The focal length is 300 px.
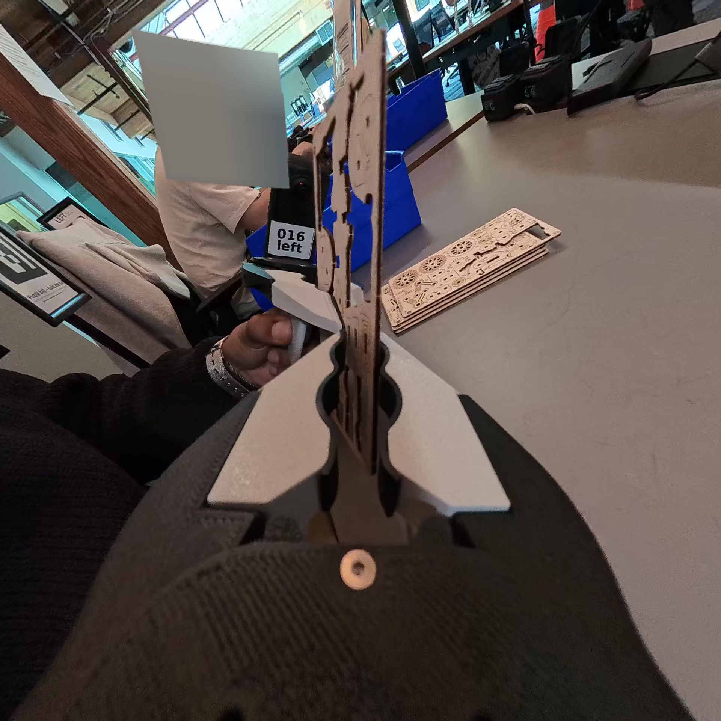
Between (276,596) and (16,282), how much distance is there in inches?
35.08

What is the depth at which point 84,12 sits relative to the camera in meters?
3.719

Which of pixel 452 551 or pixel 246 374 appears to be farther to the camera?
pixel 246 374

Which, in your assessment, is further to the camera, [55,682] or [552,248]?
[552,248]

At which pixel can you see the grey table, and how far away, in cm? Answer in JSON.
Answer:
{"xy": [585, 370], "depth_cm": 20.1}

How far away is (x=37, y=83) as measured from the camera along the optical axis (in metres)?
1.198

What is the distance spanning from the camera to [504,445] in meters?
0.077

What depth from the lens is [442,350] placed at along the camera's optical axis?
0.922 ft

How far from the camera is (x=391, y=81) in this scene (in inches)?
130.26

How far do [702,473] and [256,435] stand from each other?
20.2cm

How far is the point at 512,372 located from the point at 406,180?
0.335 meters

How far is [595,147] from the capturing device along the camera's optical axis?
1.205ft

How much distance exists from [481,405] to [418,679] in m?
0.202

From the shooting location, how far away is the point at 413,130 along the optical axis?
2.595ft

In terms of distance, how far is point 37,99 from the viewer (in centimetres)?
119.3

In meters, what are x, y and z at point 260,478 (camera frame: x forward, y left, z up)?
(0.068, 0.023, -0.027)

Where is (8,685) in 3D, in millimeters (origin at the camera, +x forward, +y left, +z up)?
(148, 173, -159)

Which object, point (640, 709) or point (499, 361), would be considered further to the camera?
point (499, 361)
